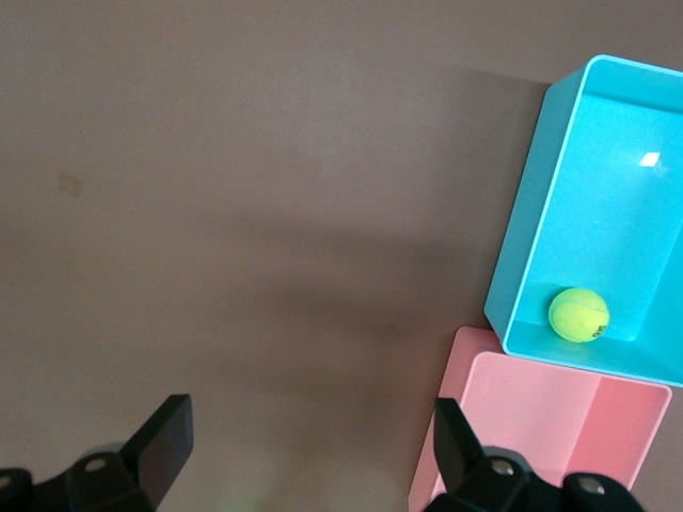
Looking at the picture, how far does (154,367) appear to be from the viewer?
0.577 m

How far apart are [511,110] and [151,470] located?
1.712 ft

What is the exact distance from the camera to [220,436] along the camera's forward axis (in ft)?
1.977

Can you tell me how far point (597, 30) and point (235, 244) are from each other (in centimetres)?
50.9

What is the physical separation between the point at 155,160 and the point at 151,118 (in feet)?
0.163

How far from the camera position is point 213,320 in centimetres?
56.2

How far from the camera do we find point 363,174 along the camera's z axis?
1.699 feet

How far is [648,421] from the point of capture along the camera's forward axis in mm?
499

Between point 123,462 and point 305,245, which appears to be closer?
point 123,462

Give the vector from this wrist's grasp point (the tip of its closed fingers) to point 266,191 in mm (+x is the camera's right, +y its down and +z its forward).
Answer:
(-88, -144, 359)

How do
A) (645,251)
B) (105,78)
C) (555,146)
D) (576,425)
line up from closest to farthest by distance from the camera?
(555,146) < (105,78) < (645,251) < (576,425)

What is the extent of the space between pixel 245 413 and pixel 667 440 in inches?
24.36

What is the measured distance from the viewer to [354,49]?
48.5 centimetres

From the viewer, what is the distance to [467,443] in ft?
0.385

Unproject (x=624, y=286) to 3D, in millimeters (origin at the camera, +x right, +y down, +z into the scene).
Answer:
(377, 39, 550)

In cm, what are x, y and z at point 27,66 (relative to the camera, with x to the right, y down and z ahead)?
(-37.8, -22.8, 48.8)

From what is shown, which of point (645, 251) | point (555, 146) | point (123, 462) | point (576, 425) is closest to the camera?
point (123, 462)

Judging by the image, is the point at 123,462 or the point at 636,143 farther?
the point at 636,143

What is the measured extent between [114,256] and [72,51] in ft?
0.821

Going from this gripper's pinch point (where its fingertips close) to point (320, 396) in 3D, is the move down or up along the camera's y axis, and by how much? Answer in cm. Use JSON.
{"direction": "down", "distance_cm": 13.8}

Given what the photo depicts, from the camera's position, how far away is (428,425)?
598 millimetres

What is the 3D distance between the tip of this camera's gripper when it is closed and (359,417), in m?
0.466

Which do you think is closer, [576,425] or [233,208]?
[233,208]

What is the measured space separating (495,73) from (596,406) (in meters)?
0.475

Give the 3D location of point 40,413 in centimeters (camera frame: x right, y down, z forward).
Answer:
(-44.1, 22.6, 59.2)

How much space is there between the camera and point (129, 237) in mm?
535

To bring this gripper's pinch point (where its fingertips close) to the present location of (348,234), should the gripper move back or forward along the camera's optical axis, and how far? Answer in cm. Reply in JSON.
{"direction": "forward", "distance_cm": 37.1}
